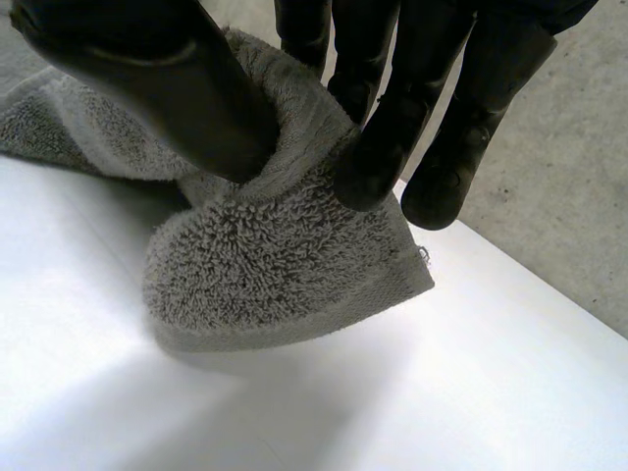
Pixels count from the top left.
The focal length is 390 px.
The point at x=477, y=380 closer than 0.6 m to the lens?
yes

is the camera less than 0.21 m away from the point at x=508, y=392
no

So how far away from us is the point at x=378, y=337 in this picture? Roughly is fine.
0.31 m

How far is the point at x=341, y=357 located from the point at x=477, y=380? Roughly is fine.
0.13 m

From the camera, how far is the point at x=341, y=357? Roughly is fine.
0.27 m

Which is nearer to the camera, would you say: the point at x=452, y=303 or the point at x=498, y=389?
the point at x=498, y=389

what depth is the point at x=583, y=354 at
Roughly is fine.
0.44 m

